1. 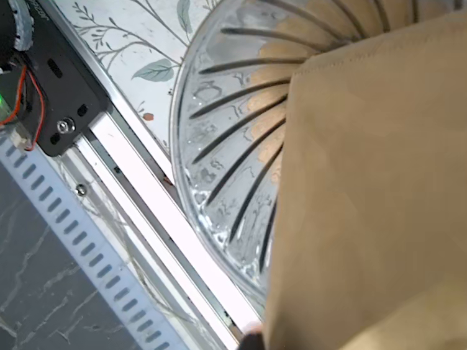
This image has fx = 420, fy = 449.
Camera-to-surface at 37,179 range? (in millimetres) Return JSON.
{"answer_mm": 370}
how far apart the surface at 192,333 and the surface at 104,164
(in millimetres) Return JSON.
{"answer_mm": 146}
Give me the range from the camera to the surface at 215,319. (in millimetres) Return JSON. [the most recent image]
{"answer_mm": 353}
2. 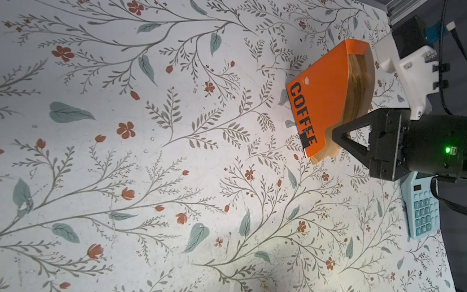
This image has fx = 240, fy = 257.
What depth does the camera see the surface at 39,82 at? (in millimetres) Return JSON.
{"answer_mm": 256}
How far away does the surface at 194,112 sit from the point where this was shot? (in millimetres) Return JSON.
{"answer_mm": 309}
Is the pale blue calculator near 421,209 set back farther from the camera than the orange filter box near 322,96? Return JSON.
{"answer": true}
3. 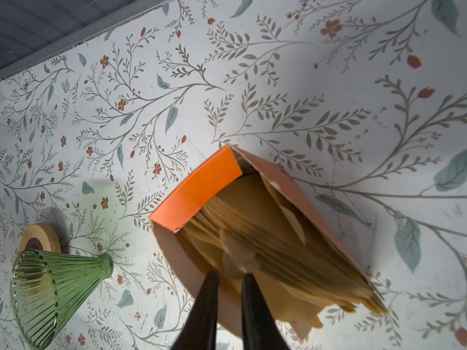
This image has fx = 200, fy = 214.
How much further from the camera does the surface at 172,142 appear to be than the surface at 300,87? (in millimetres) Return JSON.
{"answer_mm": 57}
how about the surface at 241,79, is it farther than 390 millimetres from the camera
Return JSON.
{"answer": false}
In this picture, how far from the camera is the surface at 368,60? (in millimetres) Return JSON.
{"answer_mm": 155}
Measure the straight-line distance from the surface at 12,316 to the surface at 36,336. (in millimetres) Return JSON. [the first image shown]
{"answer_mm": 28}
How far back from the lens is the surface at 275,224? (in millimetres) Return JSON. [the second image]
{"answer_mm": 315}
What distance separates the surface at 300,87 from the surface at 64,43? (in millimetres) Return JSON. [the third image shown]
{"answer_mm": 456}
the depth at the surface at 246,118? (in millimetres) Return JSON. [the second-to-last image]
{"answer_mm": 337}
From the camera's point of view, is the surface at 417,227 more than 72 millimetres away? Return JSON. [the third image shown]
{"answer": true}
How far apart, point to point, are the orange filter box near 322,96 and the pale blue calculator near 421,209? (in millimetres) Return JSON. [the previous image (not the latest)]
{"answer_mm": 348}
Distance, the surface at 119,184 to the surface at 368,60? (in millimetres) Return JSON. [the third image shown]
{"answer_mm": 303}
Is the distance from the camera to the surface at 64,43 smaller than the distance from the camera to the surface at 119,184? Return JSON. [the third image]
{"answer": false}
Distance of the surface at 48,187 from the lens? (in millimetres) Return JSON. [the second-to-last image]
{"answer_mm": 237}
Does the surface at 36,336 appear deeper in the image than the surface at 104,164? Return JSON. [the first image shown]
{"answer": true}
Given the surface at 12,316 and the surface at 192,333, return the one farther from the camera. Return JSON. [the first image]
{"answer": "surface at 12,316"}
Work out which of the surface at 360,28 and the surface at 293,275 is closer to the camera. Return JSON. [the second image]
{"answer": "surface at 293,275"}
